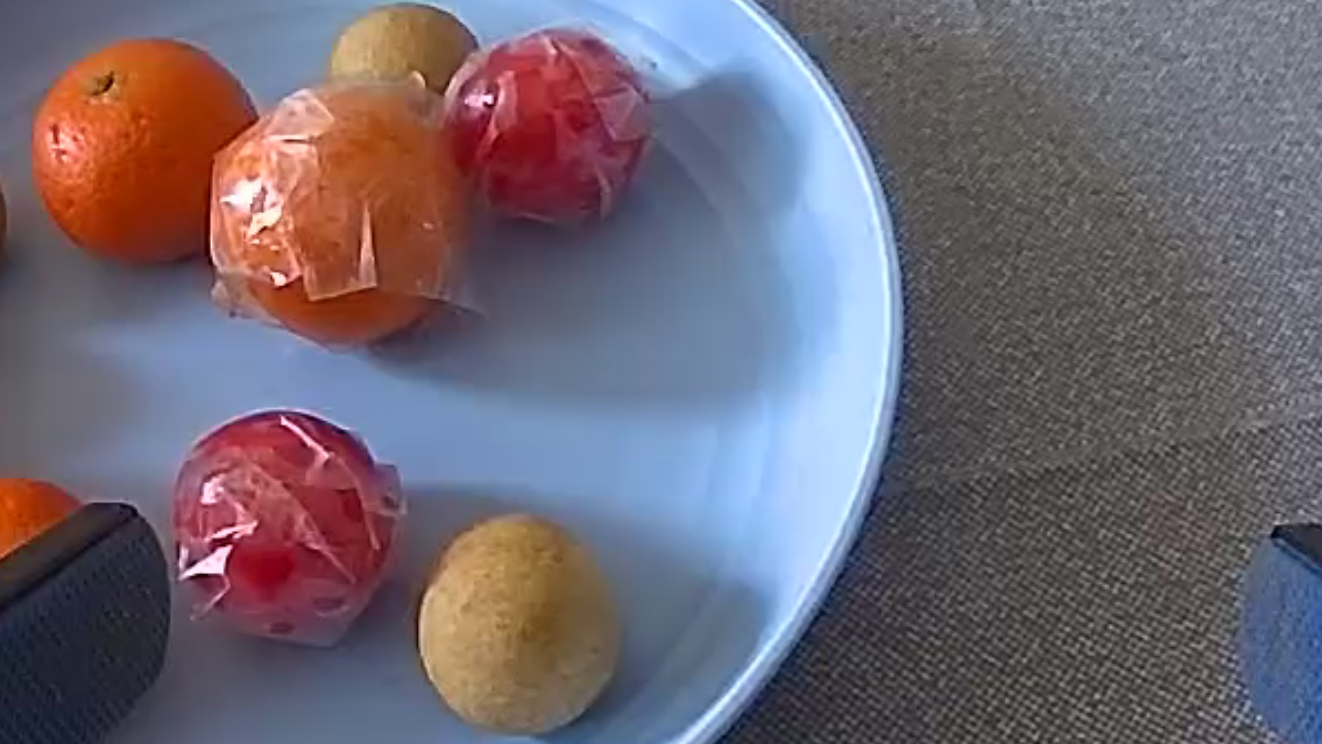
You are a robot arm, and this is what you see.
Prompt: Edge to edge, how wide is the red fruit seen at (543, 118)?
Response: 31mm

Prompt: Work out how far the red fruit seen at (543, 118) is from the light blue plate seen at (667, 377).
Response: 43mm

Prompt: Report the depth value at the red fruit seen at (543, 118).
Response: 247mm

